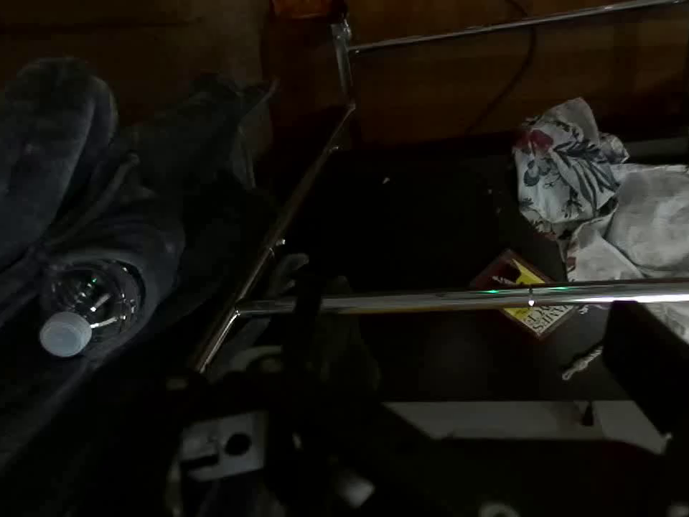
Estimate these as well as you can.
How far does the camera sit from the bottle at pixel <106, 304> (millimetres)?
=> 382 millimetres or so.
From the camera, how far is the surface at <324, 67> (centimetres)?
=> It's 128.0 centimetres away.
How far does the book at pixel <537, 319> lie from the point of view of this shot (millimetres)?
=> Roughly 959 millimetres.
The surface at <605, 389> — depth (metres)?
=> Looks like 1.013 metres.
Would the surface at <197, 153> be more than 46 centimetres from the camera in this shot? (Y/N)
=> Y
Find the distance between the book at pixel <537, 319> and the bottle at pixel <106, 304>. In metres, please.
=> The distance is about 0.784 metres.
